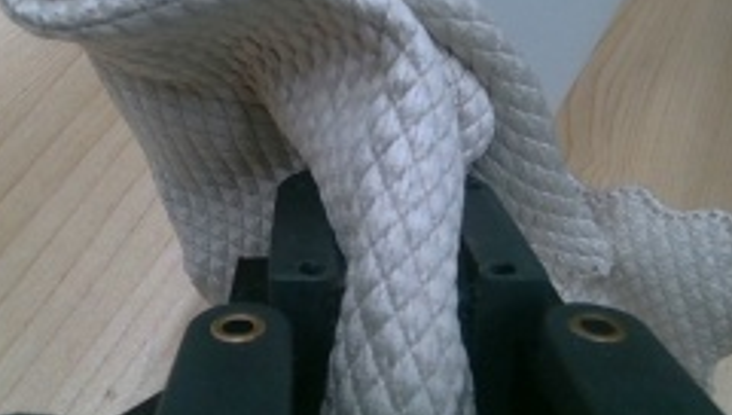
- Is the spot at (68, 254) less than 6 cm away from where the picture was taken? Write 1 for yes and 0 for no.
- 0
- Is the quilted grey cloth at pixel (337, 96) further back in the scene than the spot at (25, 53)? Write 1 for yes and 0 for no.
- 0
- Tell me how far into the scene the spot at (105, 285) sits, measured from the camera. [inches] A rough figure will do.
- 6 in.
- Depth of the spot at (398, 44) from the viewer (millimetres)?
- 82 mm.
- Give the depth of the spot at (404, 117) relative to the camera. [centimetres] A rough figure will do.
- 8 cm.
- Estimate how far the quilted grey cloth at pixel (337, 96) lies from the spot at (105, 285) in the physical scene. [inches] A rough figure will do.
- 4 in.
